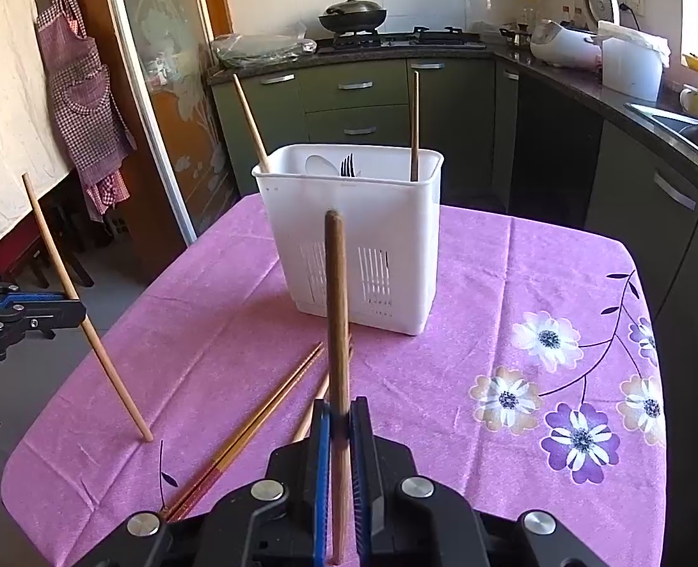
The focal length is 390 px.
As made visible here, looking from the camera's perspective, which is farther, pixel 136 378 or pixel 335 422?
pixel 136 378

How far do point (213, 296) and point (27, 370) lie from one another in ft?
5.45

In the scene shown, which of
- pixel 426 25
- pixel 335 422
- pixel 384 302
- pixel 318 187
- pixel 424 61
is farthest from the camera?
pixel 426 25

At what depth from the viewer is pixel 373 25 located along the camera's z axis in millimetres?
1569

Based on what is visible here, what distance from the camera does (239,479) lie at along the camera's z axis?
26.4 cm

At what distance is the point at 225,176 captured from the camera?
180.0cm

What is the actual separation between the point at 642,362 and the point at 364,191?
30.3cm

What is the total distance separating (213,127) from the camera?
1.65 meters

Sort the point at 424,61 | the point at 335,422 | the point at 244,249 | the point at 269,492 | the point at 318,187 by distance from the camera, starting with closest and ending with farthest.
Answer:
the point at 269,492
the point at 335,422
the point at 318,187
the point at 244,249
the point at 424,61

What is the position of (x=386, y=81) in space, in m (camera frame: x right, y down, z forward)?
(0.167, -0.885, 1.557)

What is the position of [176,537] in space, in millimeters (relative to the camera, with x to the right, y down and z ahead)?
(-36, 53, 65)

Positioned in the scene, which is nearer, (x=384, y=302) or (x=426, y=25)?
(x=384, y=302)

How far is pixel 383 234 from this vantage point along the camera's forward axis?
29.1cm

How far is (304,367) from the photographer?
0.34 metres

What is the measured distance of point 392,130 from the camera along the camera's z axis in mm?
1711

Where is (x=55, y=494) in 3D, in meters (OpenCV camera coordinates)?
(-0.270, 0.187, 0.247)

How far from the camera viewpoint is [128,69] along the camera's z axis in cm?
97.3

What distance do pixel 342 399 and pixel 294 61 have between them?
1.73 meters

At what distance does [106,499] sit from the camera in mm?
248

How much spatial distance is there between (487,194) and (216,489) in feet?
6.28

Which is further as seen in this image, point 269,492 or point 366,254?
point 366,254

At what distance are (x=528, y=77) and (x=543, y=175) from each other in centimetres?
36.5

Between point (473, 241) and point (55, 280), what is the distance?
2347mm
